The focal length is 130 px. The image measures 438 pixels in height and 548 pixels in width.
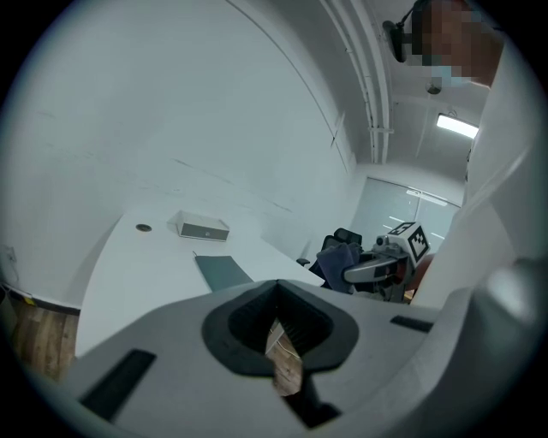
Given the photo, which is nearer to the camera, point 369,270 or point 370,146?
point 369,270

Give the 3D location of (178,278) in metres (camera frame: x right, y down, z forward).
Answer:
(-0.263, 0.168, 0.285)

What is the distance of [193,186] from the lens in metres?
0.603

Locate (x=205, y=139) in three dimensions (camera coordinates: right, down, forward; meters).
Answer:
(-0.356, -0.406, 0.563)

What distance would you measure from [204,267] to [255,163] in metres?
0.694

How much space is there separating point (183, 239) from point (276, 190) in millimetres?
745

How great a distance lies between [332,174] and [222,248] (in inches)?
65.68

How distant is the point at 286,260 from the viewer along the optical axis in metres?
0.812

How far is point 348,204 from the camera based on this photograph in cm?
236.9

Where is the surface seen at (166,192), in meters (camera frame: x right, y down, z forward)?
(-0.525, -0.118, 0.514)

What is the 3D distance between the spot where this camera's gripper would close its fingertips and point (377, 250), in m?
0.252

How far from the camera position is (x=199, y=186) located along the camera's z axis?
0.623 metres

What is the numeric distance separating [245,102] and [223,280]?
0.924 meters

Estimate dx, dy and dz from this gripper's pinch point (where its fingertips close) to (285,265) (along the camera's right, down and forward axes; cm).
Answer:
(5.5, 23.1, 61.7)

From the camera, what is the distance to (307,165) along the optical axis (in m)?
1.214

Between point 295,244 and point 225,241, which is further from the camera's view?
point 295,244

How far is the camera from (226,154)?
0.668m

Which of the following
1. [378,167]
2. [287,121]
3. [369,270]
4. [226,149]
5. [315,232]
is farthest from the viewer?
[378,167]

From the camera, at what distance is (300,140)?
1.034m

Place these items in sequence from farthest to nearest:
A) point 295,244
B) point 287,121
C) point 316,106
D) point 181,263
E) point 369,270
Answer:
point 295,244 > point 316,106 > point 287,121 > point 181,263 > point 369,270

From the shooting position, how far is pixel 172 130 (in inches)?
17.26

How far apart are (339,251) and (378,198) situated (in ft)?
8.724

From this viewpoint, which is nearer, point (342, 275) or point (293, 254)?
point (342, 275)

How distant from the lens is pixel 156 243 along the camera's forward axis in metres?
0.362

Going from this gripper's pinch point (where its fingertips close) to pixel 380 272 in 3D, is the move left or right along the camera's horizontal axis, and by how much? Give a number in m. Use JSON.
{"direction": "right", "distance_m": 0.169}

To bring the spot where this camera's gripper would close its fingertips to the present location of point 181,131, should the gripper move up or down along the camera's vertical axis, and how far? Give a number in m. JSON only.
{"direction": "up", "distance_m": 0.464}

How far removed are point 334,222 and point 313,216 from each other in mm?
894
